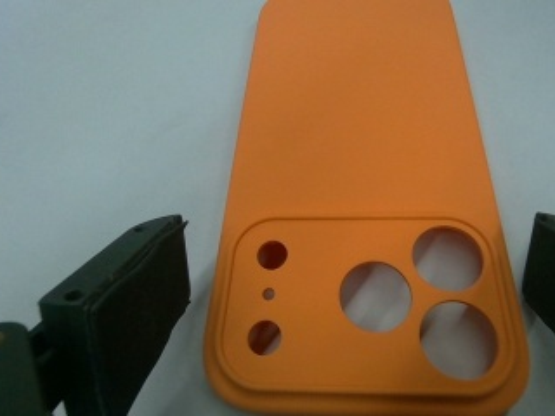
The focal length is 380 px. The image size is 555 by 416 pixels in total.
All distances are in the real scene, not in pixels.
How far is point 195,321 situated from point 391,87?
9.5cm

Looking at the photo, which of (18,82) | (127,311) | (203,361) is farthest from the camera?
(18,82)

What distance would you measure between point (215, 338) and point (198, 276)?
0.025 meters

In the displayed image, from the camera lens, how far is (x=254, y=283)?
96 mm

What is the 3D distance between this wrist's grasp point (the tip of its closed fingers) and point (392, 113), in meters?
0.041

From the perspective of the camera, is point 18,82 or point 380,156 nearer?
point 380,156

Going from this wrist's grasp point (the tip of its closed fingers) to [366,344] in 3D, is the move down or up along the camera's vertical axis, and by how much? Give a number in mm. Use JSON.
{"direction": "down", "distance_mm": 25}

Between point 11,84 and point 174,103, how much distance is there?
0.074 metres

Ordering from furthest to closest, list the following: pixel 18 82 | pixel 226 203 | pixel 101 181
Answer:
1. pixel 18 82
2. pixel 101 181
3. pixel 226 203

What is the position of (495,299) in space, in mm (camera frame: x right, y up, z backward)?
(53, -22, -87)

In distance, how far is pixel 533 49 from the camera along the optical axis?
0.444 feet

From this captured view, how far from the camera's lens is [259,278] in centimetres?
9.6

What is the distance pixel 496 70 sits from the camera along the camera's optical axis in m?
0.133

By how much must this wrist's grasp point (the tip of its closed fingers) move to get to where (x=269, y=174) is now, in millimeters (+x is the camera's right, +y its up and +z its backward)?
(-24, 17, -2)

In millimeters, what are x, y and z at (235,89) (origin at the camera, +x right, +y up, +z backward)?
(-16, 46, -147)

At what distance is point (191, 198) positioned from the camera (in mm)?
125

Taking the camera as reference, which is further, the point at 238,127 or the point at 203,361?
the point at 238,127

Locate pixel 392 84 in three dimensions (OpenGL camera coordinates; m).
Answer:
(0.039, 0.042, -0.124)

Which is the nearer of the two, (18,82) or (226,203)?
(226,203)

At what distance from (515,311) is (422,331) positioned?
24mm

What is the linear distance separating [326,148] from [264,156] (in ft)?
0.064

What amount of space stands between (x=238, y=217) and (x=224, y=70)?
0.242 feet

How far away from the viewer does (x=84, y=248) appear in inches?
4.81

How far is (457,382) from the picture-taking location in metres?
0.078

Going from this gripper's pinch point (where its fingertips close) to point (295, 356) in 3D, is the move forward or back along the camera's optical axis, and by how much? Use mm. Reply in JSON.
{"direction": "back", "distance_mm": 25}

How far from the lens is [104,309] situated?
63 mm

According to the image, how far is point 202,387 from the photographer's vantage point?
97 millimetres
